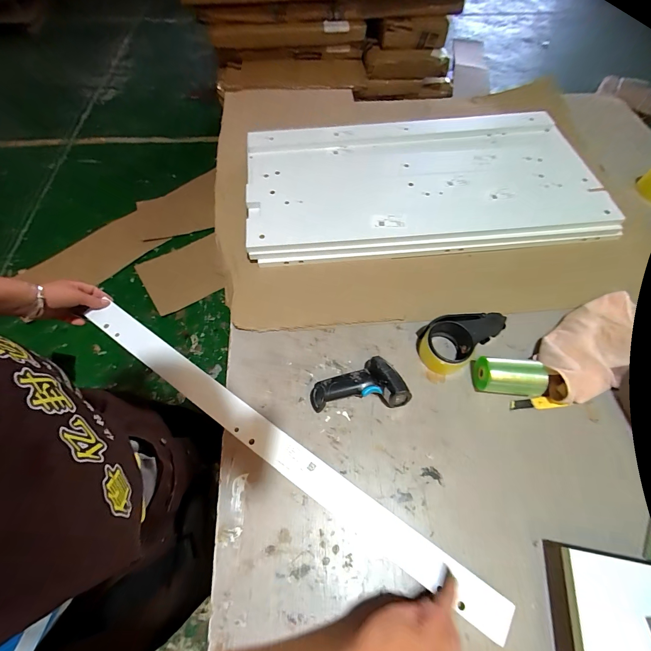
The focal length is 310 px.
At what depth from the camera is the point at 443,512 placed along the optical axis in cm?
46.0

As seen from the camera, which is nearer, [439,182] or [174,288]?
[439,182]

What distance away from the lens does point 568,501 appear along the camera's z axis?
45.8 cm

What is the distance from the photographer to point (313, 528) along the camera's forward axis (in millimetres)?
447

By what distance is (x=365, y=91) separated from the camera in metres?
1.604

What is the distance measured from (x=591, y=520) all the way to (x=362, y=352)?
404 mm

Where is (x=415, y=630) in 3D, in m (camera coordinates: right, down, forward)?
(0.101, 0.342, 0.352)

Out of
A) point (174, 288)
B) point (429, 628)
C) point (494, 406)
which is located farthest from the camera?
point (174, 288)

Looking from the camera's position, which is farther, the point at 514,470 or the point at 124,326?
the point at 124,326

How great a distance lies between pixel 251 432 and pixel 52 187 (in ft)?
6.640

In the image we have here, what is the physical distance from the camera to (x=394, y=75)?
1651 millimetres

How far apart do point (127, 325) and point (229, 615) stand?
1.539 ft

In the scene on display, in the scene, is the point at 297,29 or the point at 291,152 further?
the point at 297,29

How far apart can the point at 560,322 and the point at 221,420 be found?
628 millimetres

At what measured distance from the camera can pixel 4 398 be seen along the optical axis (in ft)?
0.609

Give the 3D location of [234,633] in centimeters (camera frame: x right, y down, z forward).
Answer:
(-11.4, 38.6, 39.3)

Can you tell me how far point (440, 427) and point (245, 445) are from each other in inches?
12.40

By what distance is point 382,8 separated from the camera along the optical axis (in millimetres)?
1423

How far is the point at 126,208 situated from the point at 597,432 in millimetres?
2174

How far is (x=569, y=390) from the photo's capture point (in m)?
0.493

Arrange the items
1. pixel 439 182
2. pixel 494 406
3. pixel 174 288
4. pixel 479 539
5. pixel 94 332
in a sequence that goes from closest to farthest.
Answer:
pixel 479 539 → pixel 494 406 → pixel 439 182 → pixel 94 332 → pixel 174 288

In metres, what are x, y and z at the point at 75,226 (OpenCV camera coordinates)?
(-1.323, -0.522, 1.659)

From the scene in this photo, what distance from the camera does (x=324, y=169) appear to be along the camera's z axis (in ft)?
2.435
